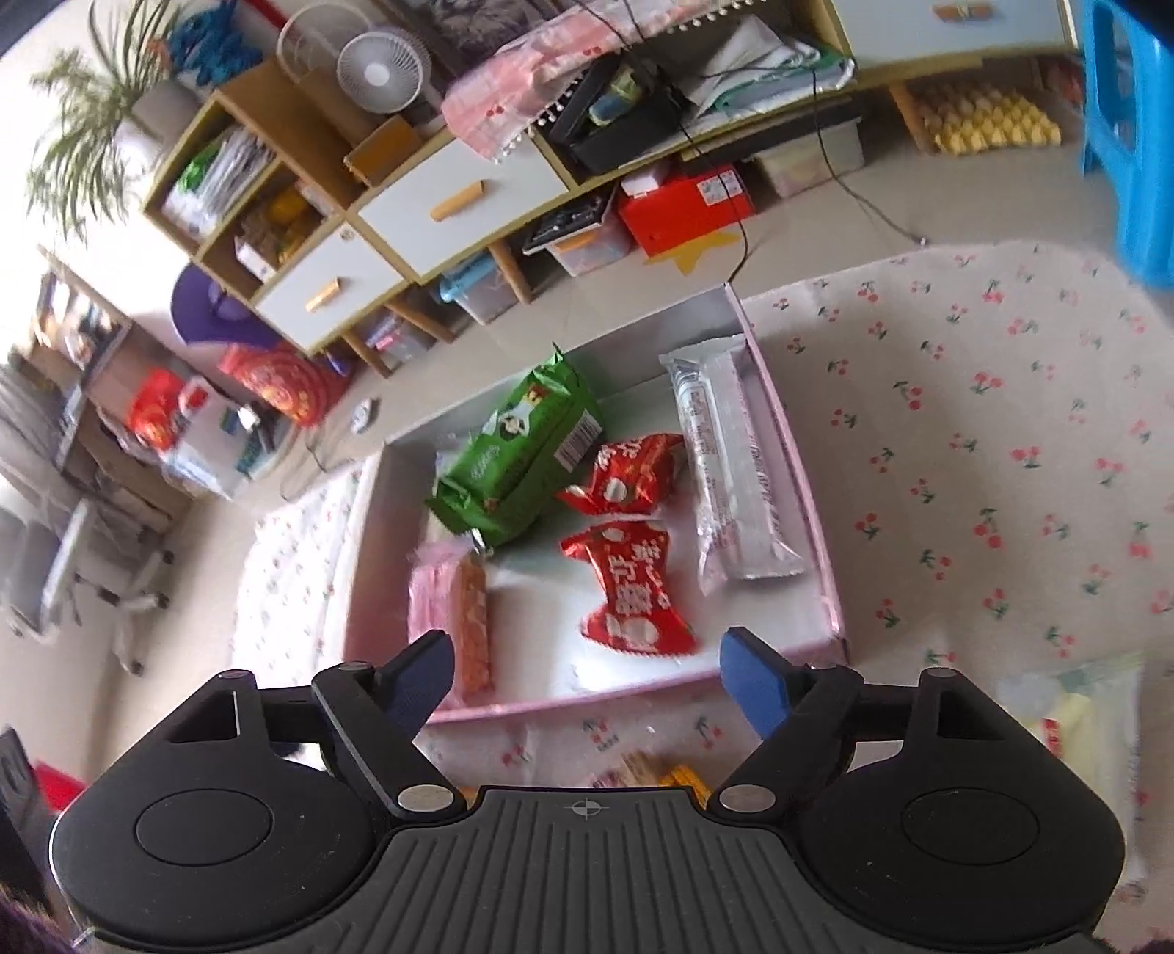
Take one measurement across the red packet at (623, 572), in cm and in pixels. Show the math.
Real size ≈ 6.1 cm
Edge pixels: (611, 520), (643, 656)
Size in pixels = √((643 - 611)² + (656 - 520)²) = 140 px
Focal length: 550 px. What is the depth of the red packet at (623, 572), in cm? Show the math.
Distance from the camera = focal length · real size / size in pixels = 550 · 6.1 / 140 = 24.0 cm
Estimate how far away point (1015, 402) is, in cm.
19.5
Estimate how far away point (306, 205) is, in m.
0.980
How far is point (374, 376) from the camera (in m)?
1.337
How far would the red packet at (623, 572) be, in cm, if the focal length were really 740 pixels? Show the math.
Distance from the camera = focal length · real size / size in pixels = 740 · 6.1 / 140 = 32.2 cm
